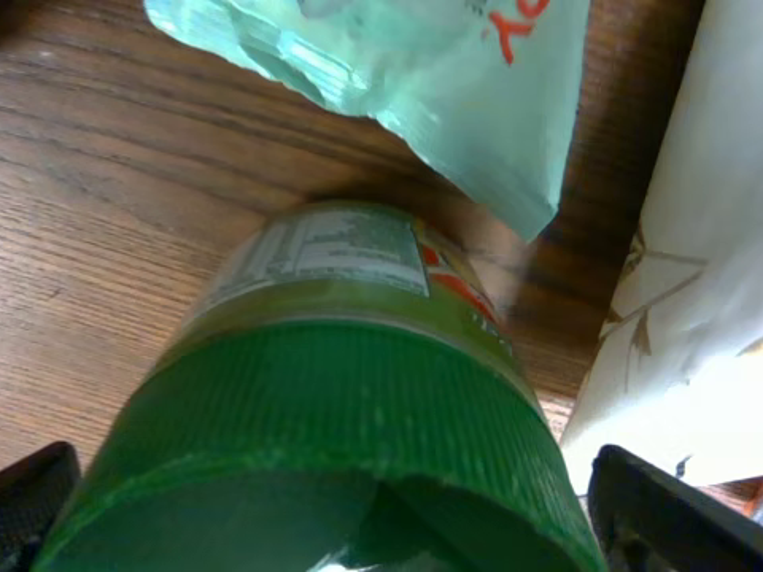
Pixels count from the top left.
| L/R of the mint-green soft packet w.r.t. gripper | right |
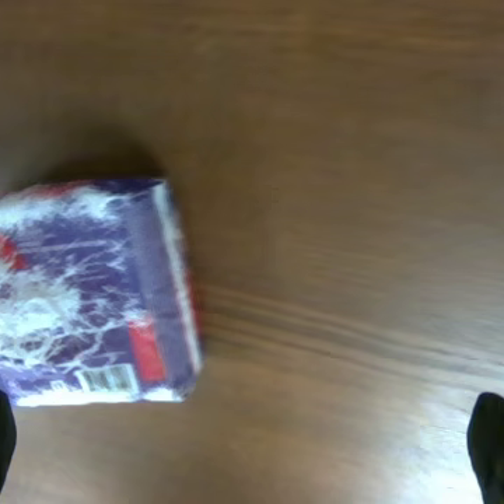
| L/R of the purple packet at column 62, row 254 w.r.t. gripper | left |
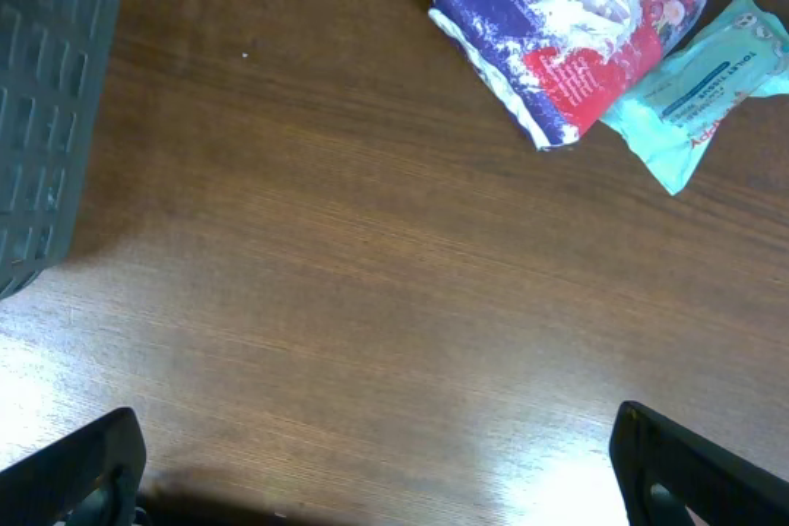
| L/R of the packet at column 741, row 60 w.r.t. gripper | right |
